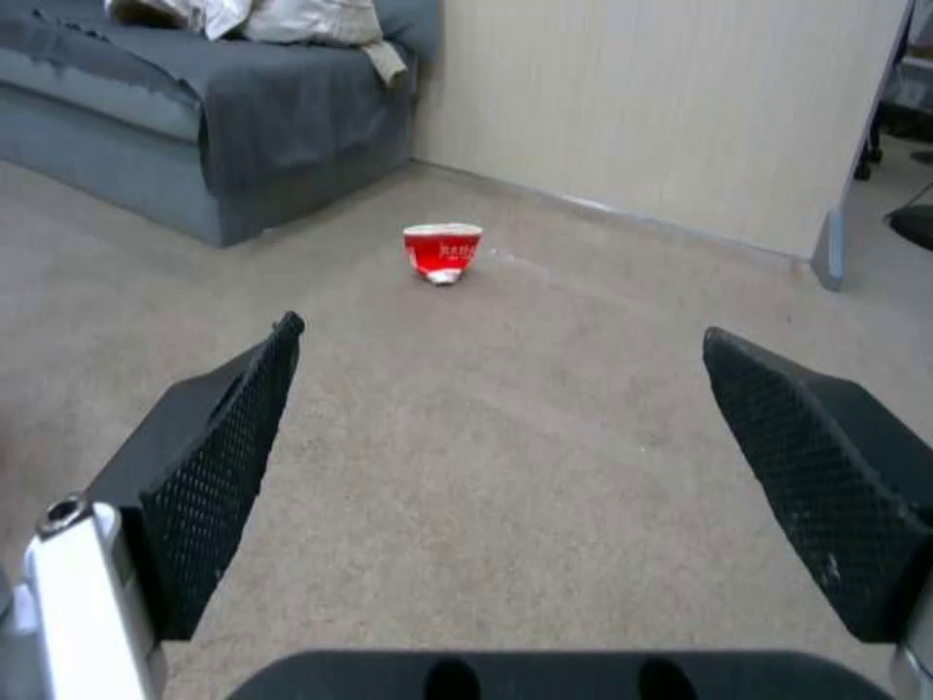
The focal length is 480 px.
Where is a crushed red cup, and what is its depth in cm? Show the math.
Pixel: (442, 249)
Endpoints: (408, 253), (474, 253)
Span in the image = 474 - 408 = 66 px
Actual span ≈ 13.6 cm
Depth = focal length * actual span / span in the image = 480 * 13.6 / 66 = 98.9 cm
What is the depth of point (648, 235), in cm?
124.3
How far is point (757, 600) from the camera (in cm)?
48.1
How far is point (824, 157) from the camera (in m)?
1.114
